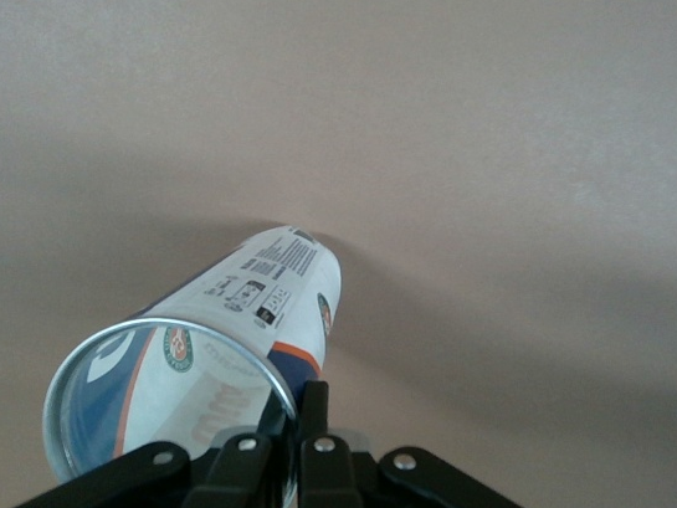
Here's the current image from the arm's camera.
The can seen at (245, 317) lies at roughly 14.8 centimeters from the camera.
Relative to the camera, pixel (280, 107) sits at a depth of 33.0 centimeters.
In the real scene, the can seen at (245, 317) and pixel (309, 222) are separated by 20.0 centimeters, point to point.
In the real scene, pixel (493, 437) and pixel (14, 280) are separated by 38.5 centimeters, point to point.
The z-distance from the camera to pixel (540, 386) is 36.4 centimeters.
